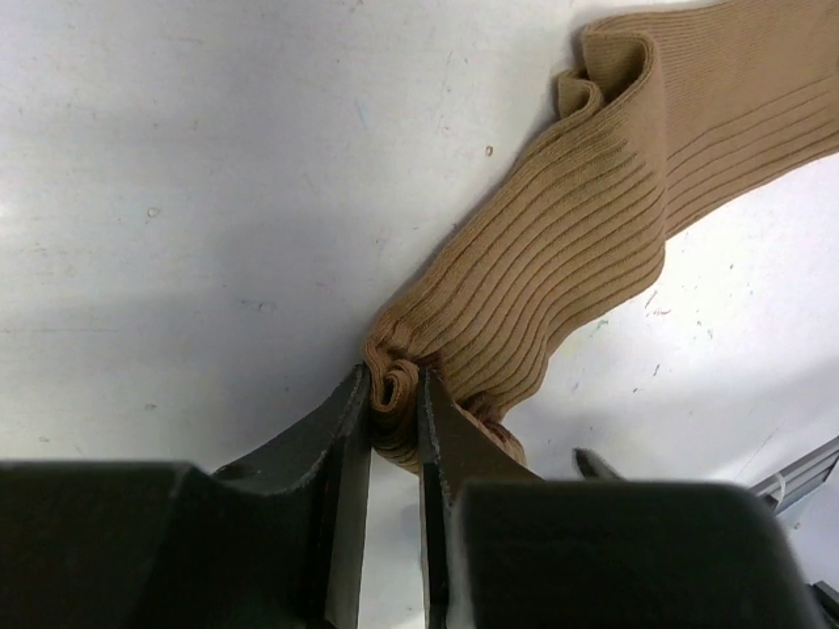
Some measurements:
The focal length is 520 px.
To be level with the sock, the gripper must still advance 9.0 centimetres.
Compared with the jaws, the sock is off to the right.
